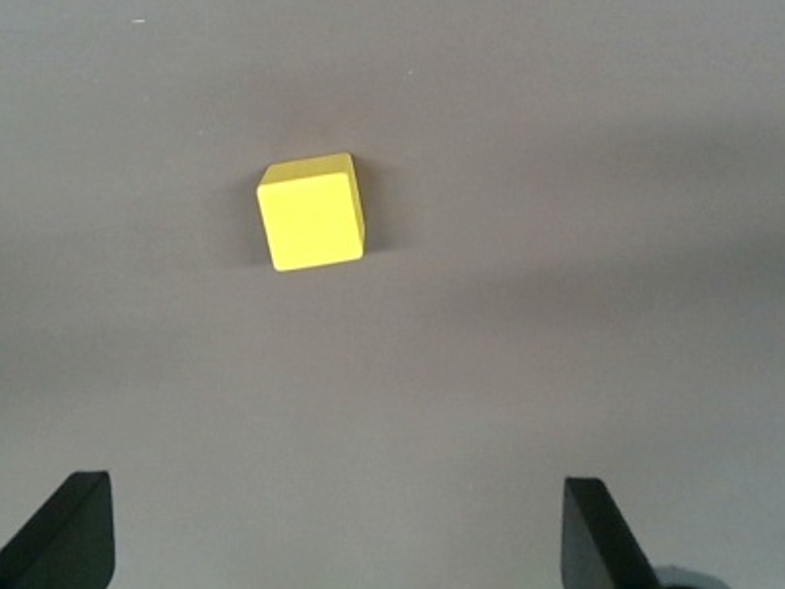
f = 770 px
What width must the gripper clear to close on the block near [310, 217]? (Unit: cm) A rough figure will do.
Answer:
approximately 5 cm
